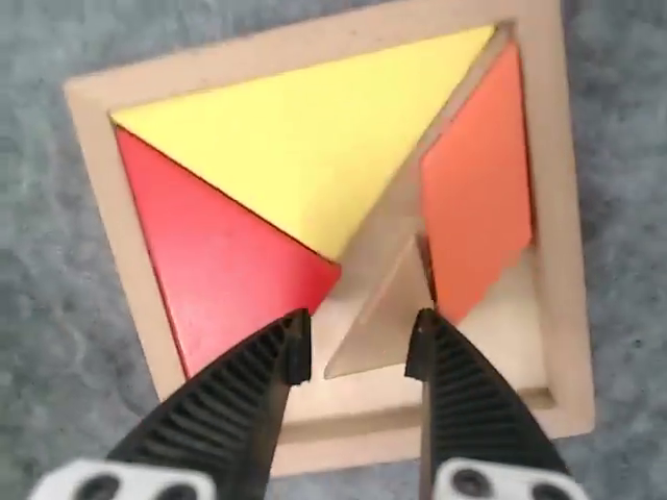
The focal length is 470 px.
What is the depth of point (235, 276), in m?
0.126
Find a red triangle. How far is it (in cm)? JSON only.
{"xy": [219, 260], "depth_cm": 12.6}
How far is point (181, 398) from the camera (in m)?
0.091
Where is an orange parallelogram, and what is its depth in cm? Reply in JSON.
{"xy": [479, 198], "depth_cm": 11.7}
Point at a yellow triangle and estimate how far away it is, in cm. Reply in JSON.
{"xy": [313, 146], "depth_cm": 11.8}
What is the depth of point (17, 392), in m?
0.150
